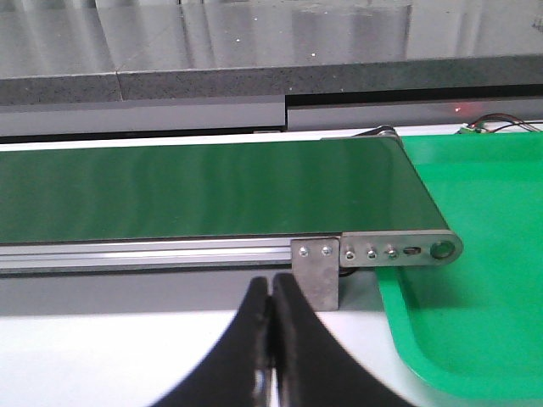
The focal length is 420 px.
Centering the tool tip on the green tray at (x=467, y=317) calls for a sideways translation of 0.138 m right.
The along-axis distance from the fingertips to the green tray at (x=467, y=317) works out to 0.155 m.
